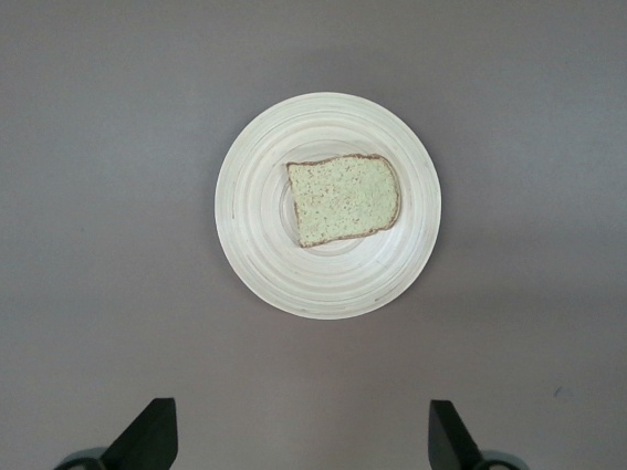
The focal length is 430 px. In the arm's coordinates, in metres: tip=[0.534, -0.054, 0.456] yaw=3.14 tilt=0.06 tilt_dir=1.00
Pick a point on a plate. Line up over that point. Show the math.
Plate: pixel (337, 280)
Going straight down, the gripper lands at: (333, 262)
Offset right in the image ≈ 0.006 m
Offset up in the image ≈ -0.024 m
Image right, in the arm's axes = (cos(yaw), sin(yaw)) = (cos(3.14), sin(3.14)) = (-1.000, 0.002)
Image up, in the arm's axes = (-sin(yaw), cos(yaw)) = (-0.002, -1.000)
Move = offset right × image right + offset up × image up = 0.006 × (-1.000, 0.002) + (-0.024) × (-0.002, -1.000) = (-0.006, 0.024) m
New position = tip + move = (0.534, -0.054) + (-0.006, 0.024) = (0.528, -0.030) m
Length of the move = √((-0.006)² + 0.024²) = 0.025 m
Lined up before the move (within 0.02 m)? 0.025 ≥ 0.02, so no
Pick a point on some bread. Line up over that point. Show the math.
Bread: pixel (346, 195)
Going straight down, the gripper lands at: (333, 262)
Offset right in the image ≈ 0.020 m
Offset up in the image ≈ 0.094 m
Image right, in the arm's axes = (cos(yaw), sin(yaw)) = (cos(3.14), sin(3.14)) = (-1.000, 0.002)
Image up, in the arm's axes = (-sin(yaw), cos(yaw)) = (-0.002, -1.000)
Move = offset right × image right + offset up × image up = 0.020 × (-1.000, 0.002) + 0.094 × (-0.002, -1.000) = (-0.020, -0.094) m
New position = tip + move = (0.534, -0.054) + (-0.020, -0.094) = (0.514, -0.148) m
Length of the move = √((-0.020)² + (-0.094)²) = 0.096 m
Lined up before the move (within 0.02 m)? 0.096 ≥ 0.02, so no
